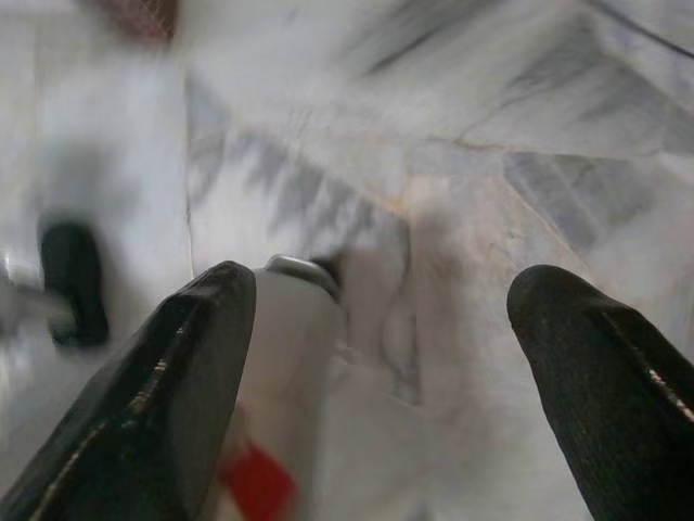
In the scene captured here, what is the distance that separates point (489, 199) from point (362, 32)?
30.3 centimetres

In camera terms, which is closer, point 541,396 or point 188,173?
point 541,396

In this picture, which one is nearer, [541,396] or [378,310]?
[541,396]

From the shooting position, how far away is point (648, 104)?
645 millimetres

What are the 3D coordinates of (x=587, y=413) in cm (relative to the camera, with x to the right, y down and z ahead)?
(4.0, 2.7, 7.3)

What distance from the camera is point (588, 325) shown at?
0.07 m

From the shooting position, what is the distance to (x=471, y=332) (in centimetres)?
63.2

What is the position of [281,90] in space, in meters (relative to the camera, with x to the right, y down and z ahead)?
(-0.091, -0.233, 0.633)

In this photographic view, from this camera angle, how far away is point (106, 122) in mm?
624

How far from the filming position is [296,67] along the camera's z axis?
63.4cm

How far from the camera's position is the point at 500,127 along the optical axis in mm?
642

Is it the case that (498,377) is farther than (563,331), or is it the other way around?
(498,377)

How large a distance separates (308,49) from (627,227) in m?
0.54

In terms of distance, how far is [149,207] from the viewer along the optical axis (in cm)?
62.1

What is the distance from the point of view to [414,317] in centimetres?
62.9

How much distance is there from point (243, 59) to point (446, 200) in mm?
354

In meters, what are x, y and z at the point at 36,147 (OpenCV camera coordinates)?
(-0.433, -0.148, 0.620)

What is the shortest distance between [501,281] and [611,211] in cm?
19.6

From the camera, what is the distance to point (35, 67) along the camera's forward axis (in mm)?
625

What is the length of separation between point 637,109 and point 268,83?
540 millimetres

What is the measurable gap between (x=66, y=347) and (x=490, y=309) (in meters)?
0.59
